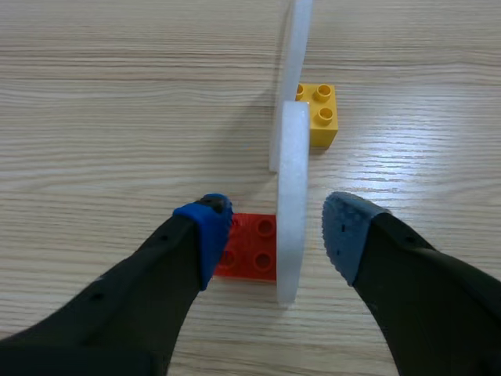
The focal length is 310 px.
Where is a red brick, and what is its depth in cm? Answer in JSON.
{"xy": [250, 251], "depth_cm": 15.5}
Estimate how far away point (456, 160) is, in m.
0.19
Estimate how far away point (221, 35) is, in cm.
23.6
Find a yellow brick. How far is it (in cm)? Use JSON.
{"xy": [317, 115], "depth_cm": 17.5}
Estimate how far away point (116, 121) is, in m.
0.21
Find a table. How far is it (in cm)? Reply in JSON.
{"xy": [118, 94], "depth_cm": 21.9}
